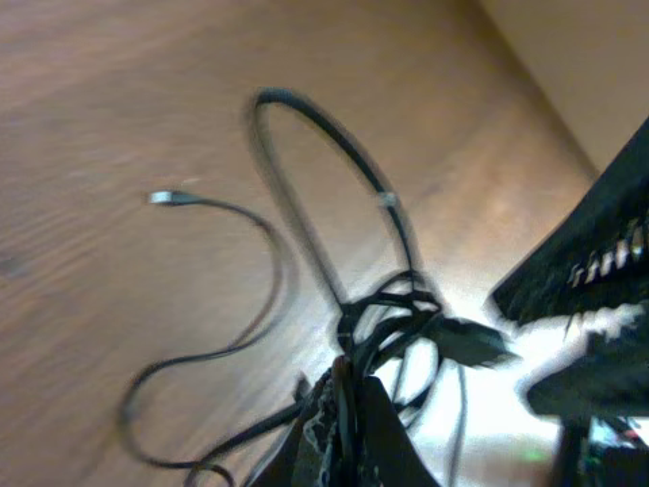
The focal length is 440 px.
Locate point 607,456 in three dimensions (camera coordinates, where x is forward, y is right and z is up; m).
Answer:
(0.449, 0.307, -0.231)

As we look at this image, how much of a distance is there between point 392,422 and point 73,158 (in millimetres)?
310

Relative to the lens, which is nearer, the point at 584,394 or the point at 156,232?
the point at 584,394

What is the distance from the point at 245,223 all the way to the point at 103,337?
131 mm

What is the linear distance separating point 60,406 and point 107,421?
0.027 m

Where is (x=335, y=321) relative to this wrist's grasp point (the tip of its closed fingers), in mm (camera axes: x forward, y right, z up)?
(282, 4, -33)

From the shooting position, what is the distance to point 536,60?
2.381ft

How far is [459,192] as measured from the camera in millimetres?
529

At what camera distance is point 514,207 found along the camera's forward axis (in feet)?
1.926

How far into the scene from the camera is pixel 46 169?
0.297 meters

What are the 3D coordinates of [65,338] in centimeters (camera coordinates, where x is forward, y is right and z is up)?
(27.2, -15.4, -5.7)

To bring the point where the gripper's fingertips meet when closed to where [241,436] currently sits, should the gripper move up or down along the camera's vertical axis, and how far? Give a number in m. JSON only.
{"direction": "down", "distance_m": 0.099}

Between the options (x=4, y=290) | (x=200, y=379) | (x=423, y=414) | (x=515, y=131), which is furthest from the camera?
(x=515, y=131)

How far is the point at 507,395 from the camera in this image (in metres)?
0.460

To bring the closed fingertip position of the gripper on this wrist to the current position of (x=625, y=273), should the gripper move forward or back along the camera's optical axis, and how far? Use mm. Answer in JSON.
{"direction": "forward", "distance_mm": 27}

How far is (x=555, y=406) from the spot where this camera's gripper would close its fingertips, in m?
0.055

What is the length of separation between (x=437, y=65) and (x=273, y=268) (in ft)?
1.327

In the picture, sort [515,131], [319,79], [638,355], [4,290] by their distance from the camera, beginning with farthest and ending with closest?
[515,131] > [319,79] > [4,290] > [638,355]

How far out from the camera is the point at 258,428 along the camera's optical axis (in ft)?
1.030

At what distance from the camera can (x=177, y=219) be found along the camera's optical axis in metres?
0.332

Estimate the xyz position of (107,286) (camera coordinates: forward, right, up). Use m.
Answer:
(0.293, -0.139, -0.027)

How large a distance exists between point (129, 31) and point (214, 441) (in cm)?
31.8

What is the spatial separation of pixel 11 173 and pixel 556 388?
32.0cm

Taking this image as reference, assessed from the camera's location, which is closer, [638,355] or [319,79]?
[638,355]

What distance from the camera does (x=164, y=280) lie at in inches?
12.33

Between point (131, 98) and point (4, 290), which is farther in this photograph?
point (131, 98)

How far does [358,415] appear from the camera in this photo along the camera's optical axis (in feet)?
0.253
